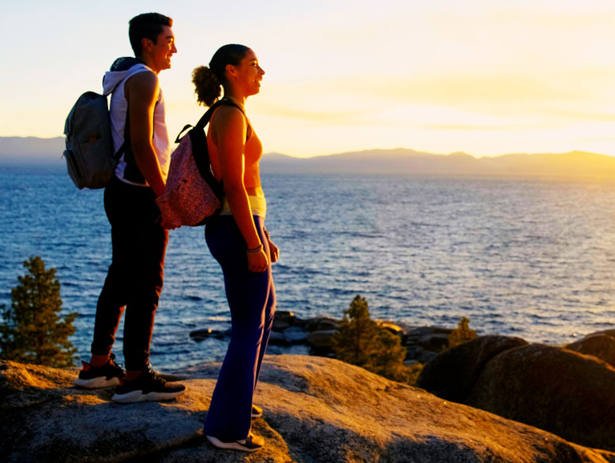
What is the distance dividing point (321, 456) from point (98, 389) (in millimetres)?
1975

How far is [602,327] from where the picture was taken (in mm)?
38359

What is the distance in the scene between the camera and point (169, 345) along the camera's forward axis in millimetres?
31875

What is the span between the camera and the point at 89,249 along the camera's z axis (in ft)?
213

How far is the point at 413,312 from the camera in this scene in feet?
133

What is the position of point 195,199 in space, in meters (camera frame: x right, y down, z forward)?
(-0.76, -0.22, 4.32)

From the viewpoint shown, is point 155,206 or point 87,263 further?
point 87,263

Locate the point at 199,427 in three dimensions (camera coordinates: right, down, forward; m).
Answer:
(-0.83, 1.51, 4.91)

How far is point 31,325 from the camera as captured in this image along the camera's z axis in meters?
21.5

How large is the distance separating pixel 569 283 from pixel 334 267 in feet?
65.5

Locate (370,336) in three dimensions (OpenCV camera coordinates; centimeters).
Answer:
(228, 384, 2305)

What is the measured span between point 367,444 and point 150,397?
187cm

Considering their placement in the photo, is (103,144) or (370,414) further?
(370,414)

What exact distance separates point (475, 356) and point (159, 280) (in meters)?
12.2

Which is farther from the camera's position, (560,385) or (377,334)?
(377,334)

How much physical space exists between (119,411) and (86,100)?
2.41m

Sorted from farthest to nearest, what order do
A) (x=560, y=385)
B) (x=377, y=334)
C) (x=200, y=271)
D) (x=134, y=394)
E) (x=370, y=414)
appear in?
(x=200, y=271) → (x=377, y=334) → (x=560, y=385) → (x=370, y=414) → (x=134, y=394)

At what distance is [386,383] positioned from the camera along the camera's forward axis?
776 cm

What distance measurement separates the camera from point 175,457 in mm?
4589

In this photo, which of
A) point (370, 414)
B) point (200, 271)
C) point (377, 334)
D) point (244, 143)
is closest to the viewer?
point (244, 143)

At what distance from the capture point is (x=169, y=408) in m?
5.16

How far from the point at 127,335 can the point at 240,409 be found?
1140 millimetres

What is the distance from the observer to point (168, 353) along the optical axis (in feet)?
100
